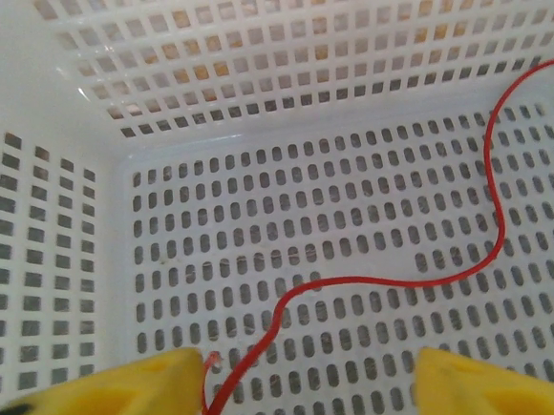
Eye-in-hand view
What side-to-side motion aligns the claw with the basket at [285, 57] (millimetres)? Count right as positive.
-13
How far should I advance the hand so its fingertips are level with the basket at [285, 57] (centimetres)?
14.4
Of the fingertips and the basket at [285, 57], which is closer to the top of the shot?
the basket at [285, 57]
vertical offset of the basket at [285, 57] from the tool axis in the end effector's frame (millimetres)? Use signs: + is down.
-67
